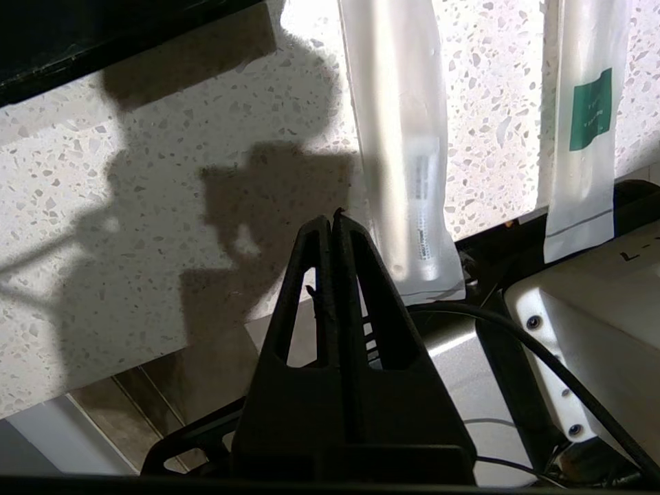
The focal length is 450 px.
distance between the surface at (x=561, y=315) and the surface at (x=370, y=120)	20 centimetres
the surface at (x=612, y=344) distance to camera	26 centimetres
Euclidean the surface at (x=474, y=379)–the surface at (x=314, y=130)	22 centimetres
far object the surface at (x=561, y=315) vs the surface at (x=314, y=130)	the surface at (x=561, y=315)
